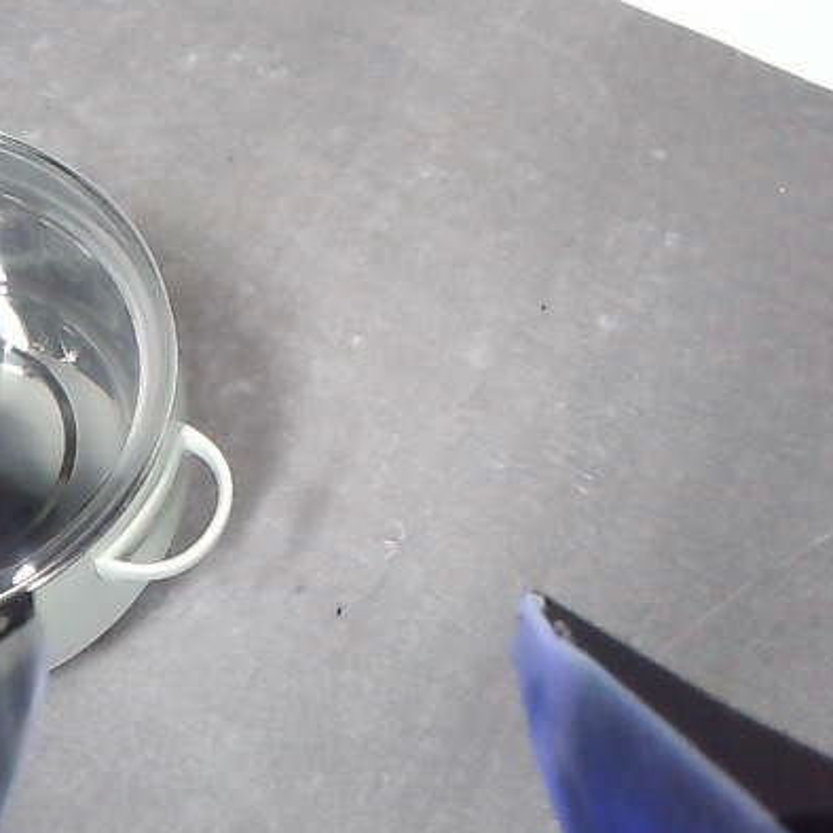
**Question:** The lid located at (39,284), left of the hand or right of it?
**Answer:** left

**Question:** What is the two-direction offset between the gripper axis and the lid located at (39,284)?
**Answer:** left: 12.0 cm, down: 3.1 cm

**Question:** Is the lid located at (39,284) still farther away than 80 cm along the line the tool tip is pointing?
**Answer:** no

